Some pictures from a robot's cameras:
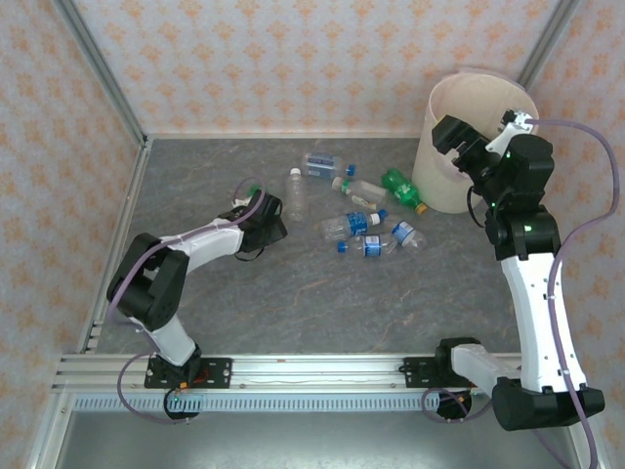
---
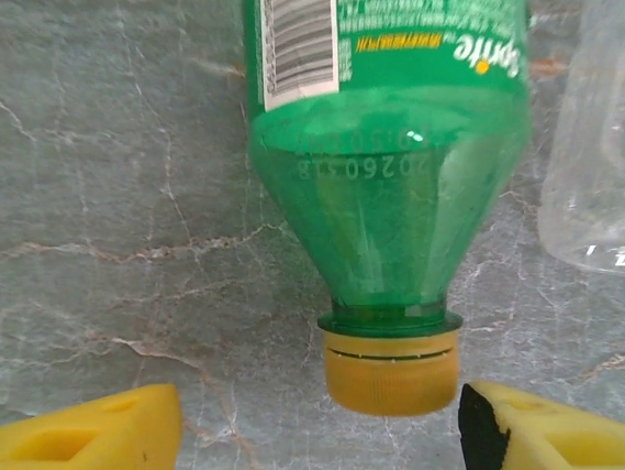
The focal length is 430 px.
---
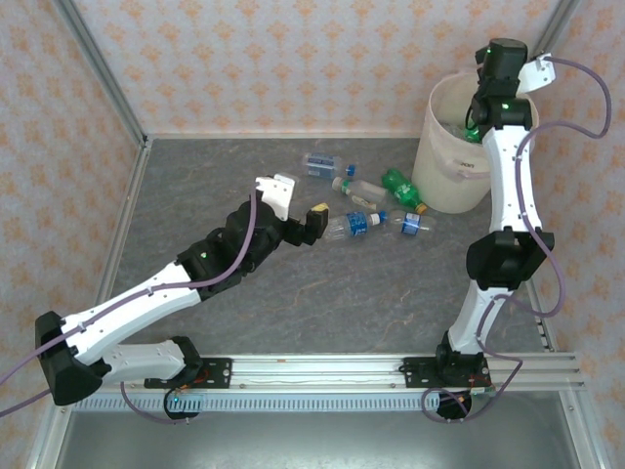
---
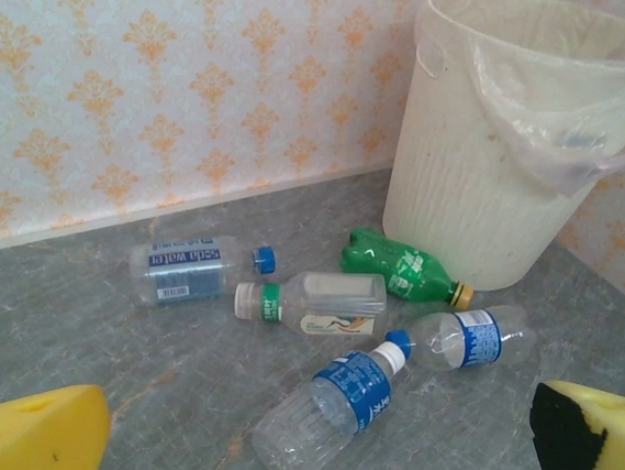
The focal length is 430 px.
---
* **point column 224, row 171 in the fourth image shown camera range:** 0.664 m.
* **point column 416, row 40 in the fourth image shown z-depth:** 0.481 m.
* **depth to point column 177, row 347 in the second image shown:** 0.117 m.
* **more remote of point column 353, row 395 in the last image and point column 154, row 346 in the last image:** Point column 154, row 346 in the last image.
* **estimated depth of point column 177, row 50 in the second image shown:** 0.119 m.
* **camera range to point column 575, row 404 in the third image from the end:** 0.151 m.
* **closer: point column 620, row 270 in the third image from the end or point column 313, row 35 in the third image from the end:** Point column 313, row 35 in the third image from the end.
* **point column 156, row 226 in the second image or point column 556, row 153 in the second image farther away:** Point column 556, row 153 in the second image.
